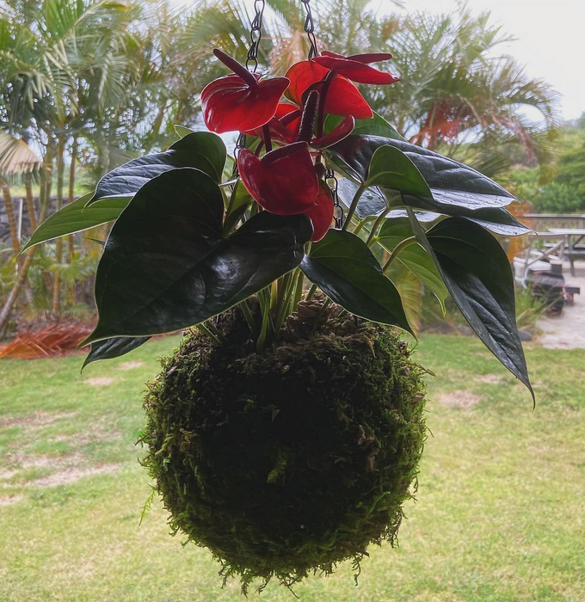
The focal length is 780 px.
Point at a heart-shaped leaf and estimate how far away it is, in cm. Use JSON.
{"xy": [187, 258], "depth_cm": 48.7}
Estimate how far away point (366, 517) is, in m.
0.650
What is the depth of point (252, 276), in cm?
48.3
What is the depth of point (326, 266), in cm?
57.4
